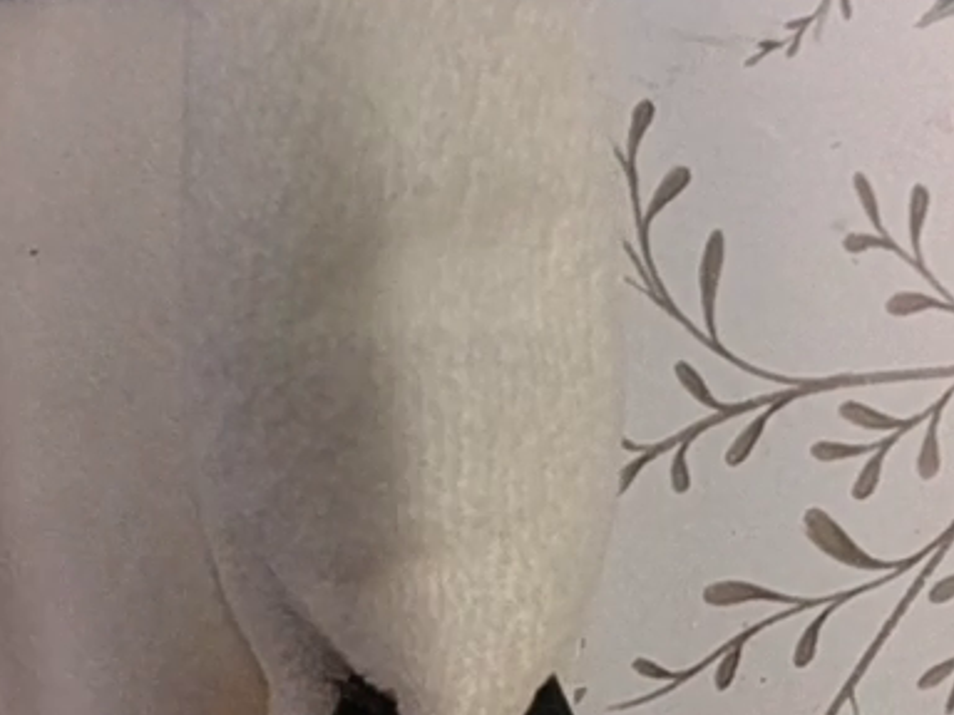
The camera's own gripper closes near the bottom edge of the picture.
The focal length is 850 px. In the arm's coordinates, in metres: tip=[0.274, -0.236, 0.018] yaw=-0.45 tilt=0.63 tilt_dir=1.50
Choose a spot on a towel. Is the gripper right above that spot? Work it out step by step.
Towel: at (239, 405)
Spot straight below the gripper: (452, 696)
Offset right in the image ≈ -0.016 m
Offset up in the image ≈ 0.036 m
Image right, in the arm's axes = (cos(yaw), sin(yaw)) = (cos(-0.45), sin(-0.45)) = (0.900, -0.435)
Image up, in the arm's axes = (-sin(yaw), cos(yaw)) = (0.435, 0.900)
Move = offset right * image right + offset up * image up = -0.016 * (0.900, -0.435) + 0.036 * (0.435, 0.900) = (0.001, 0.039) m
Target = tip + move = (0.274, -0.236) + (0.001, 0.039) = (0.275, -0.197) m
Distance to move = sqrt(0.001^2 + 0.039^2) = 0.039 m
Lined up (within 0.02 m)? 0.039 >= 0.02, so no
